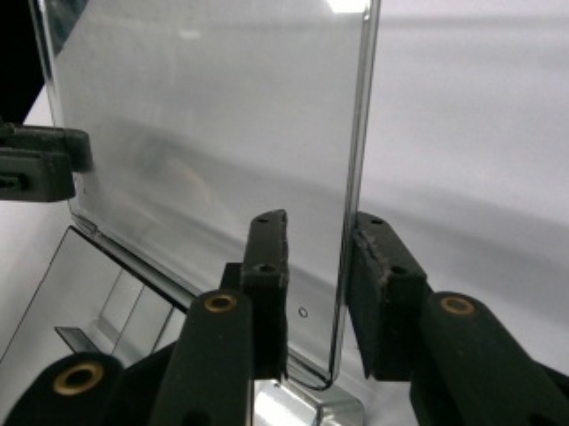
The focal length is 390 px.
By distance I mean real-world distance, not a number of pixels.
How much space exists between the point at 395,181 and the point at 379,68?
0.06 metres

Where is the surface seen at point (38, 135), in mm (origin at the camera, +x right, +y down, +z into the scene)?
(-133, -42, 204)

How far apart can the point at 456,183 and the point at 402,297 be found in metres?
0.10

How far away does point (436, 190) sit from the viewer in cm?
15.8

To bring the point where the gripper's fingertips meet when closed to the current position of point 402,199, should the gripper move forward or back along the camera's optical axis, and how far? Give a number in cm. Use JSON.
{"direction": "forward", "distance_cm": 5.2}

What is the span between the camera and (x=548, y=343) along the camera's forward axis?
4.85 inches

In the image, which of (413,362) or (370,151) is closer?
(413,362)

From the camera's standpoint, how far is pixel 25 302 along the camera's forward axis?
1.018 ft

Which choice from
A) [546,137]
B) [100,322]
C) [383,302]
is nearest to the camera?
[383,302]

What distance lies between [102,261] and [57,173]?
0.11 meters

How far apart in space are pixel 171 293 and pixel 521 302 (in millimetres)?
130

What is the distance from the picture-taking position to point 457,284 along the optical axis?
0.14m

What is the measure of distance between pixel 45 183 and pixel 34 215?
0.21m

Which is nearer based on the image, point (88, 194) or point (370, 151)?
point (370, 151)

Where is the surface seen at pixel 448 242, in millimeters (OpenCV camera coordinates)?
(63, 11, 149)

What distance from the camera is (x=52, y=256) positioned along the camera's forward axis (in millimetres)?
311

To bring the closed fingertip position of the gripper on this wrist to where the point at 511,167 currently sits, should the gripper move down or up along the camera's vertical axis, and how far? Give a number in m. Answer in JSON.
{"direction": "up", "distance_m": 0.024}

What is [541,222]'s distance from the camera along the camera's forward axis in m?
0.14

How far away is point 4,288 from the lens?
0.34m

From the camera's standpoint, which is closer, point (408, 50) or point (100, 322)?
point (408, 50)

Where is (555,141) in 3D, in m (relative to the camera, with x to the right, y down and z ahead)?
(0.098, -0.026, 0.141)

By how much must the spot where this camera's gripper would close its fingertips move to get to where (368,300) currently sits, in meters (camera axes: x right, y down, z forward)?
(0.010, 0.011, -0.035)

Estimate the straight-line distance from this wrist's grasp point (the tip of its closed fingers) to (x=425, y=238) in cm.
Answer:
6.5

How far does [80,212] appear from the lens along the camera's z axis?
0.746 ft

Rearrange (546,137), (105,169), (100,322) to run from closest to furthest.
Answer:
(546,137) < (105,169) < (100,322)

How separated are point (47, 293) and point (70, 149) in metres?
0.15

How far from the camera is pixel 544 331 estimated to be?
4.91 inches
